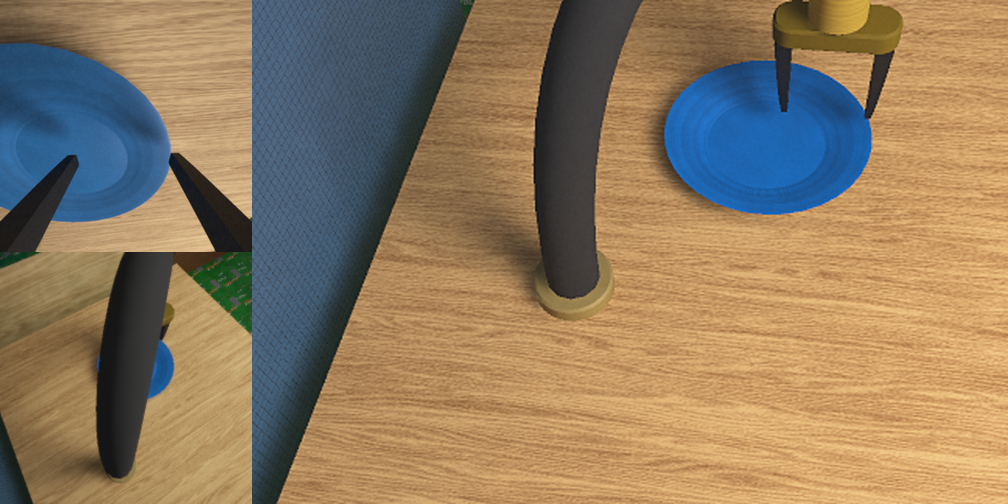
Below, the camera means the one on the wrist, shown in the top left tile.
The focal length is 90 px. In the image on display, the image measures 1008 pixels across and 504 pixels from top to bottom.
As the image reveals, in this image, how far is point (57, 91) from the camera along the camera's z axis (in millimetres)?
83

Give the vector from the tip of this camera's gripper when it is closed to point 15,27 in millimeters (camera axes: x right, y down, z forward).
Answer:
(-85, -109, -20)

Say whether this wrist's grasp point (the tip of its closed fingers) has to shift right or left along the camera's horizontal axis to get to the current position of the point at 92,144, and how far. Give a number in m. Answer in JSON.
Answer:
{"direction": "left", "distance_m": 0.041}

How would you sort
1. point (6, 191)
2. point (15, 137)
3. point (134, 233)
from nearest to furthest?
point (15, 137), point (6, 191), point (134, 233)

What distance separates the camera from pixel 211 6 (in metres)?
0.07

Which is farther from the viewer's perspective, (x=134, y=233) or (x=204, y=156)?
(x=134, y=233)

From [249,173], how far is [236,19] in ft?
0.81

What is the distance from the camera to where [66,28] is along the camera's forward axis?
0.244 feet

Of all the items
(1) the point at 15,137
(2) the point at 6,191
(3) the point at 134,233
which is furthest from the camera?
(3) the point at 134,233

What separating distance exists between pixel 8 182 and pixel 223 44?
0.976 feet

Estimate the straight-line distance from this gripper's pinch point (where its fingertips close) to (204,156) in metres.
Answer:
0.14

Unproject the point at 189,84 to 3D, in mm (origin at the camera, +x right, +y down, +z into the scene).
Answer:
(67, -44, 99)

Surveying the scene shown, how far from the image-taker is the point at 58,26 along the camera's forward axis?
0.07 m

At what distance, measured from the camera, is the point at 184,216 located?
0.23 m

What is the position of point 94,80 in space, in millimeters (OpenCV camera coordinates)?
(-25, -37, 75)

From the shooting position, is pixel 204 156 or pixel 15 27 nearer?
pixel 15 27

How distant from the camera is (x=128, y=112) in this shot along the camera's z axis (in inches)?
3.62

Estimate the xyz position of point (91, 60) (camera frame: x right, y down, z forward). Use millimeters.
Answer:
(-25, -46, 66)

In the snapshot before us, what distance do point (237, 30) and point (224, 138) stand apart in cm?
12.4

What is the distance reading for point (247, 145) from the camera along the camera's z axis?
5.64 inches

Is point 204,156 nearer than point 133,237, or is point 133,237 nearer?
point 204,156

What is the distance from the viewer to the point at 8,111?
90mm

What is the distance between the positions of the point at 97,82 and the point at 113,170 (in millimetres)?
123

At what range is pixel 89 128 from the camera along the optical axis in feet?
0.36

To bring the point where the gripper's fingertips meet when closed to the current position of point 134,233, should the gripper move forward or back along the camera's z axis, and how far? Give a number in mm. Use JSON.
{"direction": "forward", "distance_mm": 168}

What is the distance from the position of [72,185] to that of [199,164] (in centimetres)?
21.2
